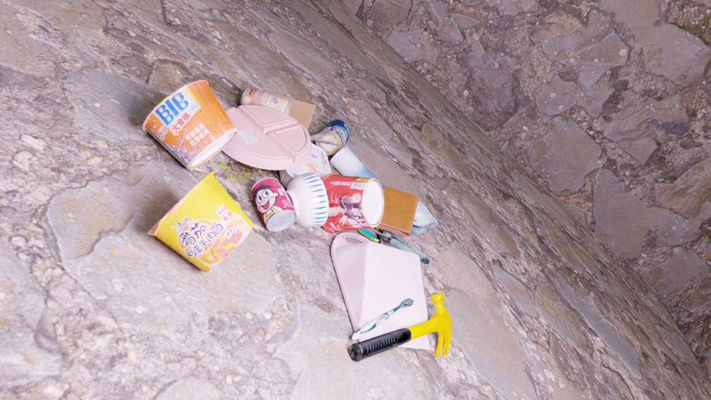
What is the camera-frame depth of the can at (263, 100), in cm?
127.4
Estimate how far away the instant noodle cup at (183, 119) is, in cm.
96.2
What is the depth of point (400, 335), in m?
0.994
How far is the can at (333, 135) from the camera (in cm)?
142.8
